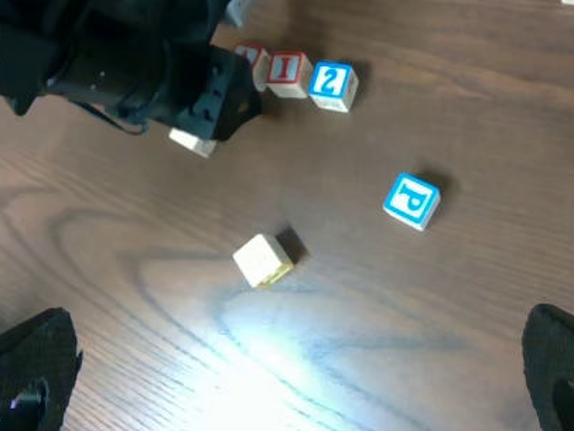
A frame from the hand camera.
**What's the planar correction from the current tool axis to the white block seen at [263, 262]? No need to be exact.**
Left by 2 cm / down by 14 cm.

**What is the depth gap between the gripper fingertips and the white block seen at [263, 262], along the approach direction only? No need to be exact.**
22 cm.

